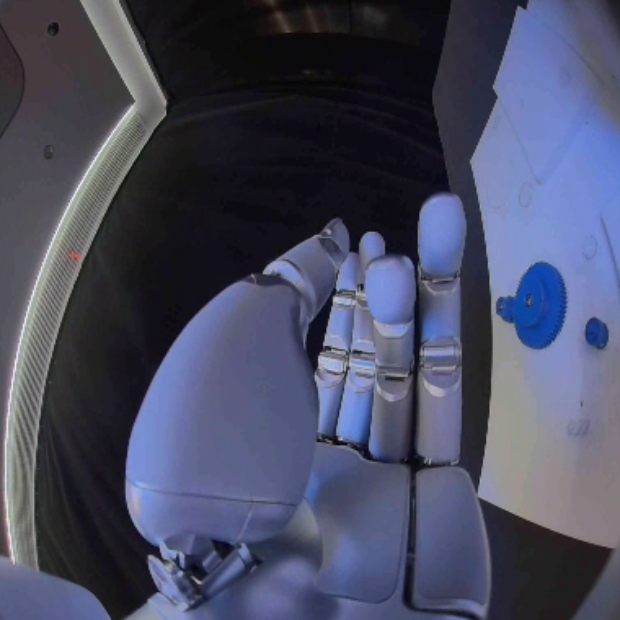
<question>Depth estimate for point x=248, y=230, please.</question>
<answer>Around 73.2 cm.</answer>
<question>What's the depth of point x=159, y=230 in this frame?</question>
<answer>Around 78.0 cm.</answer>
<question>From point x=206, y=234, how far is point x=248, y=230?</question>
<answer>Around 17.2 cm.</answer>
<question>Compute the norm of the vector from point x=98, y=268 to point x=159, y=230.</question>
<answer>Around 40.7 cm.</answer>
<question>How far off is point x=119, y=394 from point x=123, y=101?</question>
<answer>Around 128.9 cm.</answer>
